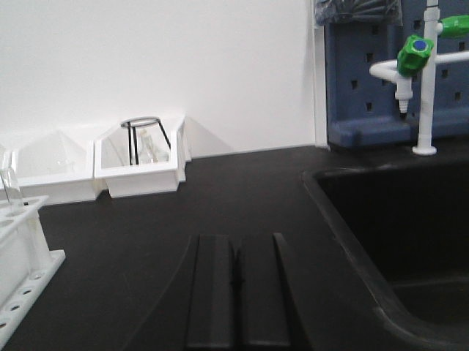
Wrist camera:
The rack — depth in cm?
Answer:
43 cm.
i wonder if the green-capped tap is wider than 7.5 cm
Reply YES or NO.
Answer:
NO.
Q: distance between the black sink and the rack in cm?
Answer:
70 cm.
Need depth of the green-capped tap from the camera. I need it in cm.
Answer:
51 cm.
